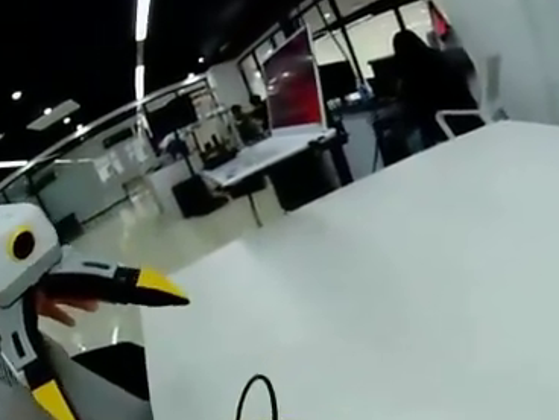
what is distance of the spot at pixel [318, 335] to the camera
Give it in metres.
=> Somewhere near 0.291 metres.
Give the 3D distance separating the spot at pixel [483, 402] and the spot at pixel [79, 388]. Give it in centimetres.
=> Roughly 34.0 centimetres in a straight line.
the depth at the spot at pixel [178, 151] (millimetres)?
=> 3790 millimetres.
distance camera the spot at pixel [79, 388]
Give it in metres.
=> About 0.221 metres.
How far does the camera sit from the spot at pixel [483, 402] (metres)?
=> 0.162 metres from the camera.
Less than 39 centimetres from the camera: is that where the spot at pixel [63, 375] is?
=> Yes
